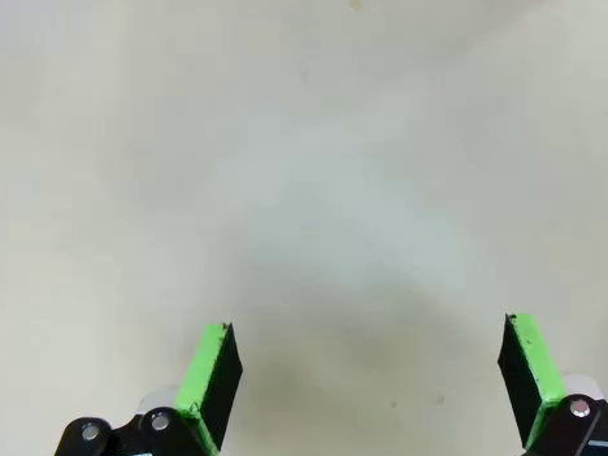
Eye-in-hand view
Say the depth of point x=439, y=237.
Depth: 25.1 centimeters.
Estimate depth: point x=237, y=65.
I'd estimate 25.3 centimeters.
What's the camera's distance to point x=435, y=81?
The camera is 25.6 centimeters from point x=435, y=81.
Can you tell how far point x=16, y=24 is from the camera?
The depth is 24.9 centimeters.
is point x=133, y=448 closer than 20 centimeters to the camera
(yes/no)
yes
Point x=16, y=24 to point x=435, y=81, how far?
About 27.1 centimeters.
